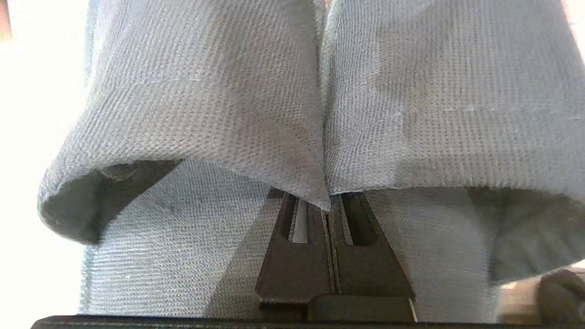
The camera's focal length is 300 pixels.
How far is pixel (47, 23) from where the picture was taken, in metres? Roughly 0.462 metres.
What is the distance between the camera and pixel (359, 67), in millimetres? Roughly 132 millimetres.
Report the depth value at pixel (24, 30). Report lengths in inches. Roughly 18.7 inches.
